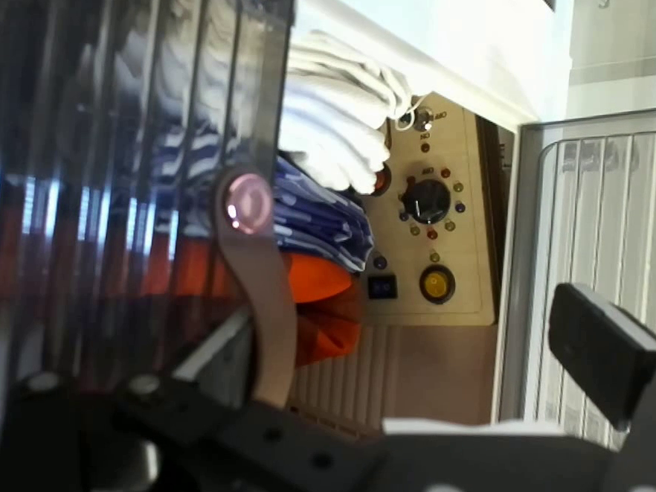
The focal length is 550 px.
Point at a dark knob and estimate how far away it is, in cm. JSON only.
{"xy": [425, 199], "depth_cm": 33.7}
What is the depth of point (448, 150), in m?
0.329
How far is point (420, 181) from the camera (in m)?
0.342
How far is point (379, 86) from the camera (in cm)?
28.2
